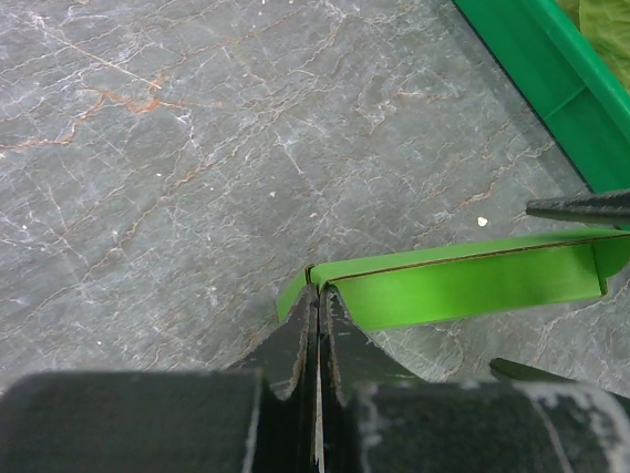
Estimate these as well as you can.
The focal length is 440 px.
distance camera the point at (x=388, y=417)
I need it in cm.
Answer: 3 centimeters
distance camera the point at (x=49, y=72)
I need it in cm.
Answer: 25 centimeters
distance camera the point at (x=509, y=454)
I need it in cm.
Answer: 3 centimeters
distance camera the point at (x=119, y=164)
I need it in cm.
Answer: 24 centimeters
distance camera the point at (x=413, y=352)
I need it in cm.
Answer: 24 centimeters
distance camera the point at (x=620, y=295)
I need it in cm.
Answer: 28 centimeters
